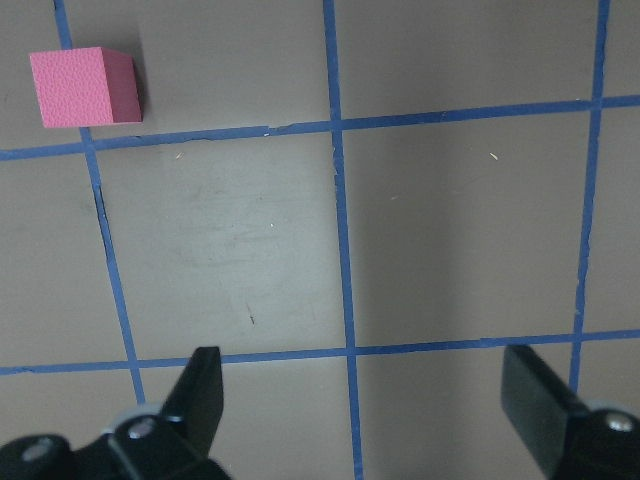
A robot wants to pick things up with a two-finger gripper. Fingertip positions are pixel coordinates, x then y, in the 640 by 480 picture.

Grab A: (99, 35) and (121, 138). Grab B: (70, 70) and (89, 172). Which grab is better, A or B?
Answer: A

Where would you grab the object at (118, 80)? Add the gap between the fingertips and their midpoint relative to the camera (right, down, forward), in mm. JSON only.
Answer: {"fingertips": [[80, 136], [104, 37]], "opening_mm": 88, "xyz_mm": [-202, -128, 398]}

